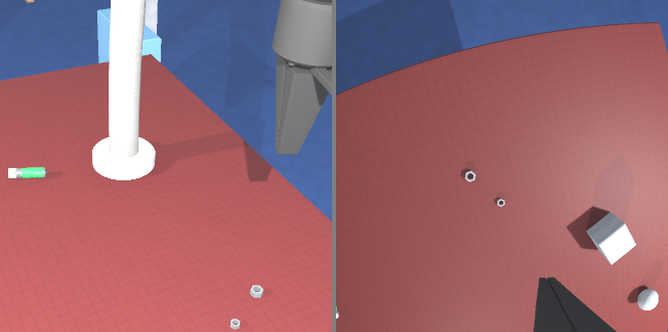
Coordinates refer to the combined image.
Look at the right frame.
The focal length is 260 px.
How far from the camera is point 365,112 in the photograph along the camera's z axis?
30.8 centimetres

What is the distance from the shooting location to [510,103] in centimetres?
32.6

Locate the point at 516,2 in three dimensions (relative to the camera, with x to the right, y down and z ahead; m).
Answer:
(0.077, -0.774, 1.062)

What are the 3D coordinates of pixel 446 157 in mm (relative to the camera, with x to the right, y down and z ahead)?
(-71, -11, 331)

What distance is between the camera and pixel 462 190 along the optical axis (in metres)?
0.342

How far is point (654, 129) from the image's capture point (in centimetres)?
35.3

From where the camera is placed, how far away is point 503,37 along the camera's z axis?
1092 millimetres

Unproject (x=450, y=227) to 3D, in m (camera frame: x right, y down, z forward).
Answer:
(-0.072, 0.085, 0.350)

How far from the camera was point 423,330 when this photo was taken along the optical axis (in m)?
0.386

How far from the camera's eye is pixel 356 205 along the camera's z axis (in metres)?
0.331

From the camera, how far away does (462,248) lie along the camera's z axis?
0.359 metres

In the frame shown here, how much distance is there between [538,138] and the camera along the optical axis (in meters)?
0.338
